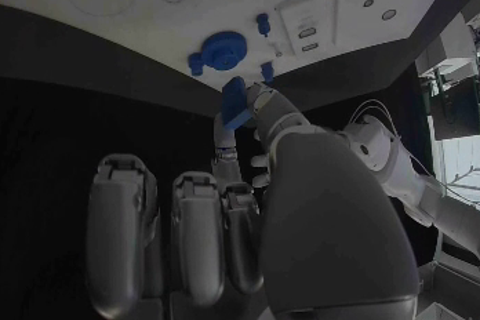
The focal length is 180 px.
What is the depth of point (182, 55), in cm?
21.2
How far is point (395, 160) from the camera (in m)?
0.347
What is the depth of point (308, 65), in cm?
34.1
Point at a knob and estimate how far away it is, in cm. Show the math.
Position in the image: (224, 47)
Edge pixels: (208, 65), (240, 33)
Span in pixels = sqrt((240 - 208)^2 + (65 - 33)^2) = 45 px
Real span ≈ 5.4 cm
Distance from the camera = focal length * real span / span in pixels = 180 * 5.4 / 45 = 21.6 cm
